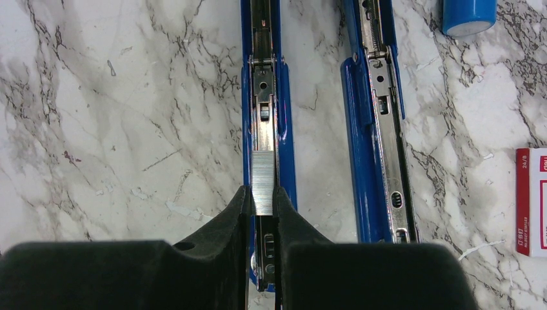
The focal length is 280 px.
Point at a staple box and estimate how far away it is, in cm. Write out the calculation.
Position in the image: (533, 201)
Edge pixels: (531, 148), (531, 256)
Size in pixels = 256 − 148 = 108 px
Real size ≈ 6.8 cm
Distance from the camera = focal length × real size ÷ size in pixels = 280 × 6.8 ÷ 108 = 17.6 cm
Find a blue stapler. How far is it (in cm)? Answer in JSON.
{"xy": [364, 129], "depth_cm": 17.5}
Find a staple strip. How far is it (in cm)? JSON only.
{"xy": [262, 183], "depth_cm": 14.9}
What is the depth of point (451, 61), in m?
0.186
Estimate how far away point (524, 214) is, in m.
0.177
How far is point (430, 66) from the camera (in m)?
0.187
